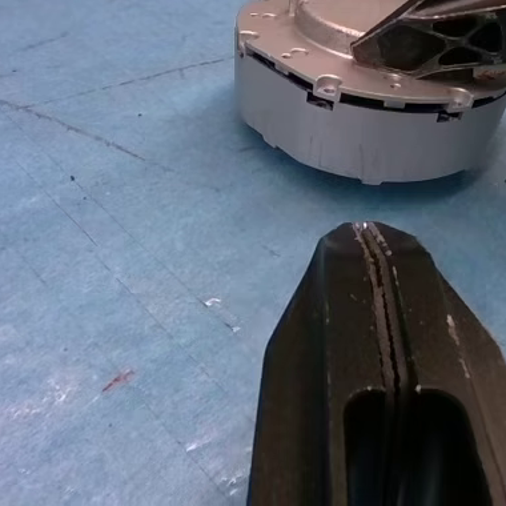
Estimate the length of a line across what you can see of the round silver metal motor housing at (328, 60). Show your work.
Physical size ≈ 8.9 cm
Edges: (238, 15), (488, 140)
Size in pixels = √((488 − 238)² + (140 − 15)²) = 280 px
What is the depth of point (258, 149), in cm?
18.3
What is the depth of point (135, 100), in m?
0.196
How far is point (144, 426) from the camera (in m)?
0.112
